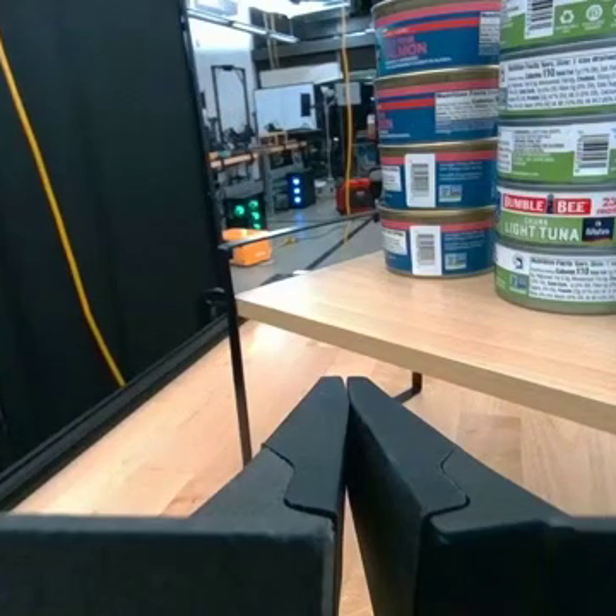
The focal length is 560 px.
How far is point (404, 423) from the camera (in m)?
0.083
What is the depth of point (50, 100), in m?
1.589
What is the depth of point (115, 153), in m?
1.720
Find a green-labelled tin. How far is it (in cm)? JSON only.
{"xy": [615, 76], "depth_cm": 24.1}
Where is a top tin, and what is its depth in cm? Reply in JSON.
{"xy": [435, 33], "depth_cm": 31.9}
